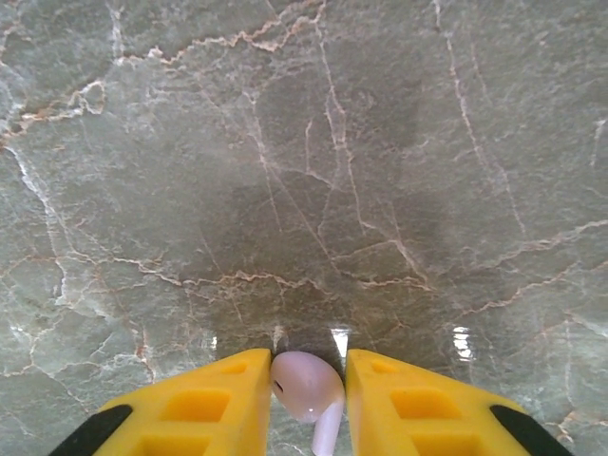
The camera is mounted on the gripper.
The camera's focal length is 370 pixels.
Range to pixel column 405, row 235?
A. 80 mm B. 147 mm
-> A
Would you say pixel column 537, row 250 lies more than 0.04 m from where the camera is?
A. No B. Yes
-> B
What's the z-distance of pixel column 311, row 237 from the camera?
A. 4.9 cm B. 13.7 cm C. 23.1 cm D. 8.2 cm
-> D
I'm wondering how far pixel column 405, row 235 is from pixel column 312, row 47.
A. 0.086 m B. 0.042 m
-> B
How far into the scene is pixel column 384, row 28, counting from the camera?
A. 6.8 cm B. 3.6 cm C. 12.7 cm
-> A
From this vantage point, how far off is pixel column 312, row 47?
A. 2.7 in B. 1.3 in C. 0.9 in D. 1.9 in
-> A
